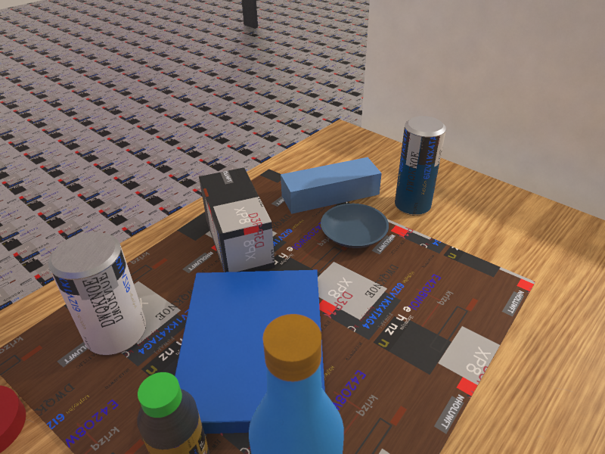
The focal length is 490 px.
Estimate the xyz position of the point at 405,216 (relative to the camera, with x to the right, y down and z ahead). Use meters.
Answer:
(0.149, -0.016, 0.703)

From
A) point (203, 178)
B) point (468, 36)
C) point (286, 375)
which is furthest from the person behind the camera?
point (468, 36)

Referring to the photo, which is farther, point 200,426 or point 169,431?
point 200,426

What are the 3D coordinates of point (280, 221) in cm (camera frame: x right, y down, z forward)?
(-3.2, -0.8, 69.3)

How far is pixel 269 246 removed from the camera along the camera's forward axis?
593 millimetres

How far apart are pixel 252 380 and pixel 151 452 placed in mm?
116

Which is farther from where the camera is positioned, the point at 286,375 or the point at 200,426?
the point at 200,426

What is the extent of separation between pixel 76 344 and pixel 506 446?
0.445 meters

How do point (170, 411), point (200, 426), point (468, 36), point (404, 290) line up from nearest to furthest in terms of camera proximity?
1. point (170, 411)
2. point (200, 426)
3. point (404, 290)
4. point (468, 36)

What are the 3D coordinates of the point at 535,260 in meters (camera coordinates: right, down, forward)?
(0.299, 0.043, 0.627)

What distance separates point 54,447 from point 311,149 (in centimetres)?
58.2

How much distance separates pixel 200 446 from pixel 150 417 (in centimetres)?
6.3

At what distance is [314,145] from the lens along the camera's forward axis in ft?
2.829

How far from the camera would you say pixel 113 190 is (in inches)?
79.61

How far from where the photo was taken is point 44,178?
2101mm

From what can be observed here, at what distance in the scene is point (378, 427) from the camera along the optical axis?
0.452m

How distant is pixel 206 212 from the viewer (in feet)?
2.191

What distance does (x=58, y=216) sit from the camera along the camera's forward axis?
1.888 metres

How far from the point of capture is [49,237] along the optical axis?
5.872 ft

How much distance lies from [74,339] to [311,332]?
1.279 ft

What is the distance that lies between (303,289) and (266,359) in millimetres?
312

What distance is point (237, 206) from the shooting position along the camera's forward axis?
1.951ft

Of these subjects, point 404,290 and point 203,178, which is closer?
point 404,290
